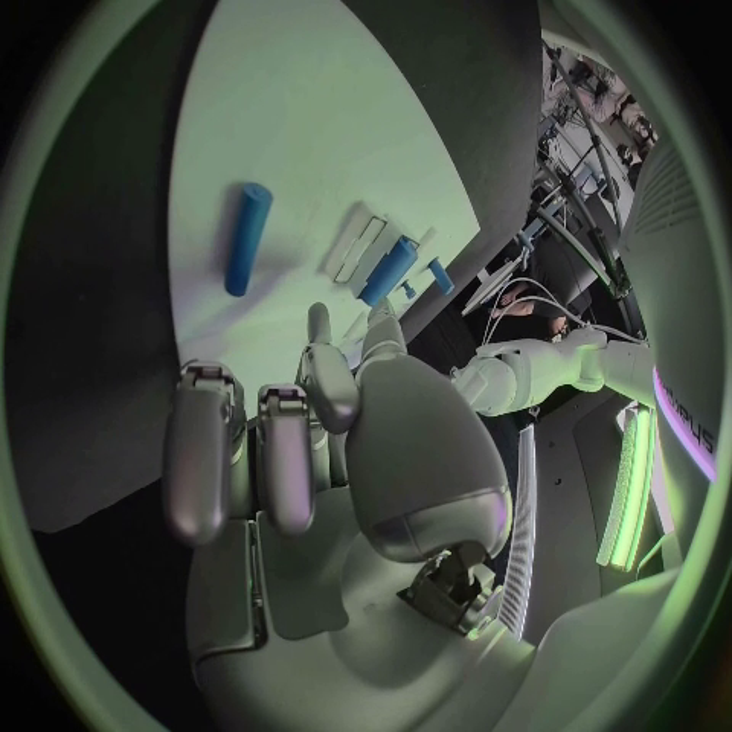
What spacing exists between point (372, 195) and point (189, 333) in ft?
0.50

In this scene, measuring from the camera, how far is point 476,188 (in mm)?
188

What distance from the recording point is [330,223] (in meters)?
0.13

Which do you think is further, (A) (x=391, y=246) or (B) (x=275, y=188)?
(A) (x=391, y=246)

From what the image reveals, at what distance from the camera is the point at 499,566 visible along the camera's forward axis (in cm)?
125.0

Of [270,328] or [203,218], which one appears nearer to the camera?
[203,218]

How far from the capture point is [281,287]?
5.77 inches

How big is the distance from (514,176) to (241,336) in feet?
1.30

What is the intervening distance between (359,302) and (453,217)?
0.481ft

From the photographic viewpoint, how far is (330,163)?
3.62 inches

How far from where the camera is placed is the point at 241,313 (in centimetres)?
13.8

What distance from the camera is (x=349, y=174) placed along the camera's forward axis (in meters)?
0.10

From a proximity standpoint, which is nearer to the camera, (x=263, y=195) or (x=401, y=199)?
(x=263, y=195)

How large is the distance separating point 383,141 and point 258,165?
2.92 inches

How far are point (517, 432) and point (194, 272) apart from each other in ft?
11.80

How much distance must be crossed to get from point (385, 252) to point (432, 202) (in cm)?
7.0

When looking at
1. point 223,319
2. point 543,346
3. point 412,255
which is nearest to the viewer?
point 223,319

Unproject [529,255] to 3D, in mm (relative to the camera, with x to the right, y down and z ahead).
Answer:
(1109, -577, 996)

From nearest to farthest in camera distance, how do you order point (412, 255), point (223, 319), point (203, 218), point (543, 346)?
point (203, 218) < point (223, 319) < point (412, 255) < point (543, 346)

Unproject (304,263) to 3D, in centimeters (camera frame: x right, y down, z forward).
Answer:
(-4.2, -6.1, 14.2)

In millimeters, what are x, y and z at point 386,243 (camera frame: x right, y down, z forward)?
(21, -79, 154)

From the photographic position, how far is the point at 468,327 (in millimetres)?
2097

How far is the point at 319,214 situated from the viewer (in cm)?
11.6
